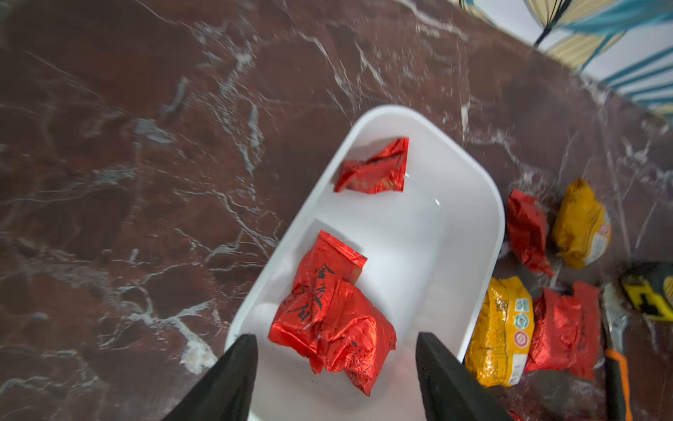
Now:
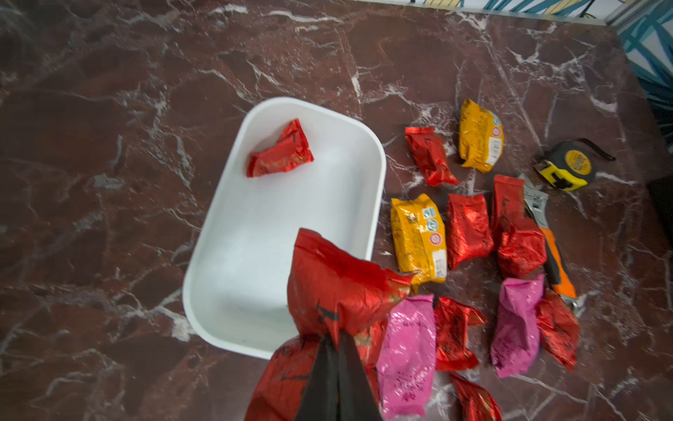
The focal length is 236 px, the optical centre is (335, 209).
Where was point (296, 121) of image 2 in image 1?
[405, 140]
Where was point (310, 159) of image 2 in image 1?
[399, 189]
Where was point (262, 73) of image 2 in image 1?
[369, 64]
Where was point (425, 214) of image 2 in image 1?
[517, 305]
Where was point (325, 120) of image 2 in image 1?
[441, 152]
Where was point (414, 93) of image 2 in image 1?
[520, 150]
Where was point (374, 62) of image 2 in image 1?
[488, 98]
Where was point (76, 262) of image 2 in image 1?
[85, 224]
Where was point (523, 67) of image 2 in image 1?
[630, 162]
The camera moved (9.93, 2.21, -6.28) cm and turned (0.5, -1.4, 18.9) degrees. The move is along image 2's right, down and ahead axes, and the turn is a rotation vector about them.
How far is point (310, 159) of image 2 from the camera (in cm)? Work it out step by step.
Same point in image 1: (399, 189)
Lens distortion: small
With the camera's turn undone = (399, 189) rotated by (-0.5, 1.4, -18.9) degrees = (395, 170)
Shift in x = 395 - 310 = 85 px
Pixels from centre = 395 - 335 = 60 px
Depth = (focal length · move right - pixels from centre · move ahead) / shift = (236 · 9.93 - 60 · (-6.28)) / 85 = (2343.48 - (-376.8)) / 85 = 2720.28 / 85 = 32.0 cm
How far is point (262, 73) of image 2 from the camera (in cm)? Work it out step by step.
Same point in image 1: (369, 64)
Lens distortion: small, but non-square pixels can throw off triangulation
Depth ≈ 34.4 cm
